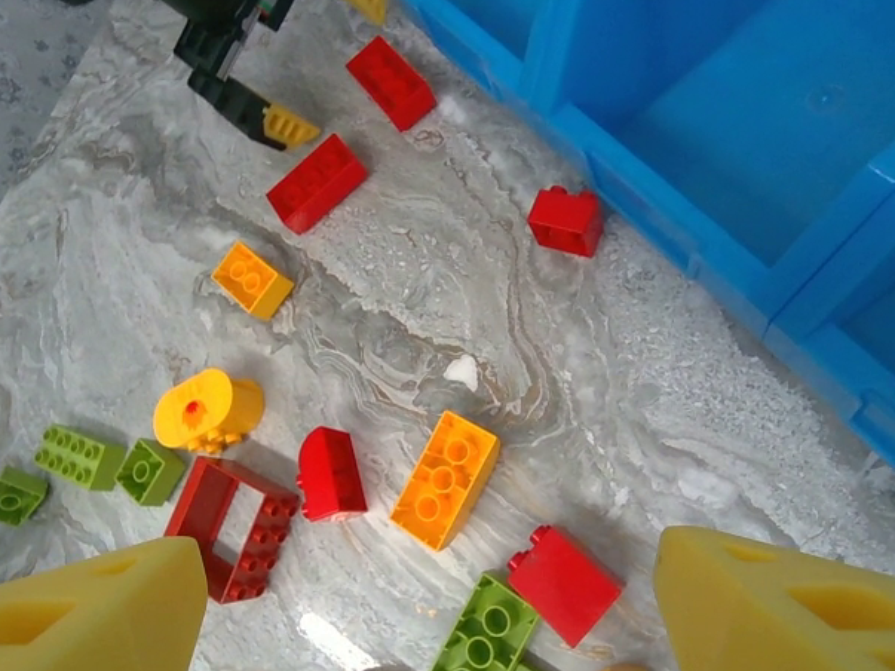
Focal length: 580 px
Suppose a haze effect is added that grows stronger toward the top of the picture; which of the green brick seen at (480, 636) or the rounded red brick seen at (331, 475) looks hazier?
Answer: the rounded red brick
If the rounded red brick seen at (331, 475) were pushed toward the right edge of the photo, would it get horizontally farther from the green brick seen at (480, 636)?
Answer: no
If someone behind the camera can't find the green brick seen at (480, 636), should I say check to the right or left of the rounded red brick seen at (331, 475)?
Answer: right
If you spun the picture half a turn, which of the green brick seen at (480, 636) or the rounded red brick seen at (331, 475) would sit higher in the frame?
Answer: the green brick
